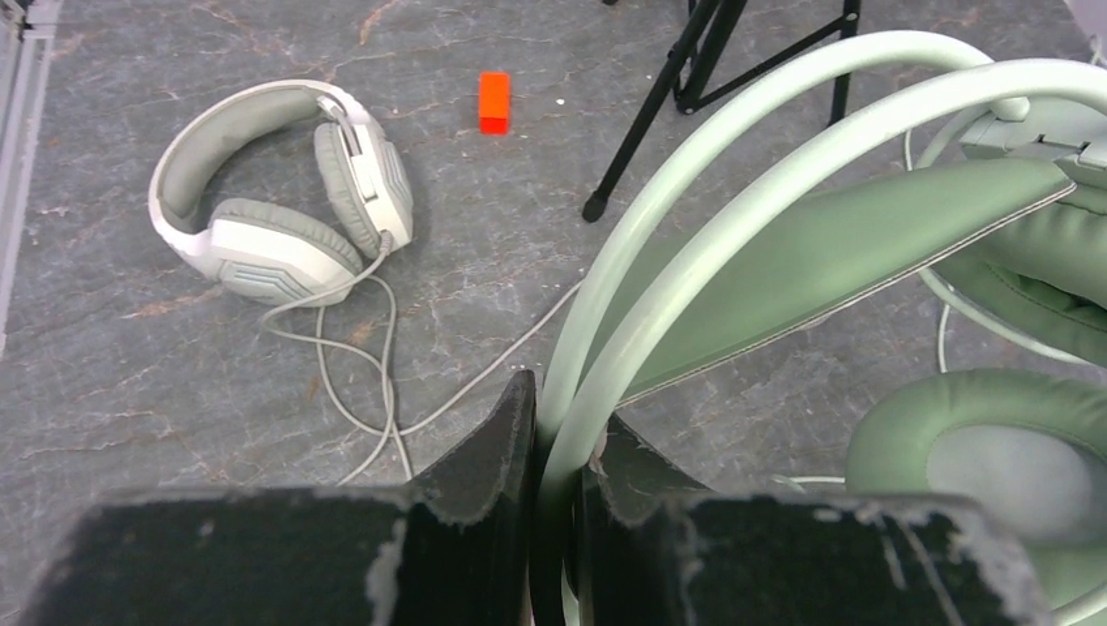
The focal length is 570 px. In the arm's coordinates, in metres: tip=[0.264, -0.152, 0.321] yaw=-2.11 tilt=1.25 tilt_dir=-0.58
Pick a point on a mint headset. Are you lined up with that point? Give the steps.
Mint headset: pixel (1024, 410)
Going straight down, the gripper lands at: (554, 384)
Gap right in the image ≈ 0.162 m
Gap up in the image ≈ -0.001 m
Image right, in the arm's axes = (cos(yaw), sin(yaw)) = (cos(-2.11), sin(-2.11)) = (-0.513, -0.858)
Image up, in the arm's axes = (-sin(yaw), cos(yaw)) = (0.858, -0.513)
Move = gap right × image right + gap up × image up = 0.162 × (-0.513, -0.858) + (-0.001) × (0.858, -0.513) = (-0.084, -0.138) m
Target = tip + move = (0.264, -0.152) + (-0.084, -0.138) = (0.180, -0.290) m
Distance to move = √((-0.084)² + (-0.138)²) = 0.162 m
Lined up (within 0.02 m)? 0.162 ≥ 0.02, so no
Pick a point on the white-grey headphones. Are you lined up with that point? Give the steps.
White-grey headphones: pixel (263, 248)
Going straight down, the gripper lands at: (554, 384)
Gap right in the image ≈ -0.174 m
Gap up in the image ≈ 0.142 m
Image right, in the arm's axes = (cos(yaw), sin(yaw)) = (cos(-2.11), sin(-2.11)) = (-0.513, -0.858)
Image up, in the arm's axes = (-sin(yaw), cos(yaw)) = (0.858, -0.513)
Move = gap right × image right + gap up × image up = -0.174 × (-0.513, -0.858) + 0.142 × (0.858, -0.513) = (0.211, 0.076) m
Target = tip + move = (0.264, -0.152) + (0.211, 0.076) = (0.475, -0.076) m
Distance to move = √(0.211² + 0.076²) = 0.224 m
Lined up (within 0.02 m)? 0.224 ≥ 0.02, so no
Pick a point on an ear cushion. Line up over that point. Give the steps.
Ear cushion: pixel (240, 209)
Going straight down, the gripper lands at: (554, 384)
Gap right in the image ≈ -0.193 m
Gap up in the image ≈ 0.170 m
Image right, in the arm's axes = (cos(yaw), sin(yaw)) = (cos(-2.11), sin(-2.11)) = (-0.513, -0.858)
Image up, in the arm's axes = (-sin(yaw), cos(yaw)) = (0.858, -0.513)
Move = gap right × image right + gap up × image up = -0.193 × (-0.513, -0.858) + 0.170 × (0.858, -0.513) = (0.245, 0.078) m
Target = tip + move = (0.264, -0.152) + (0.245, 0.078) = (0.509, -0.074) m
Distance to move = √(0.245² + 0.078²) = 0.257 m
Lined up already (within 0.02 m)? 0.257 ≥ 0.02, so no
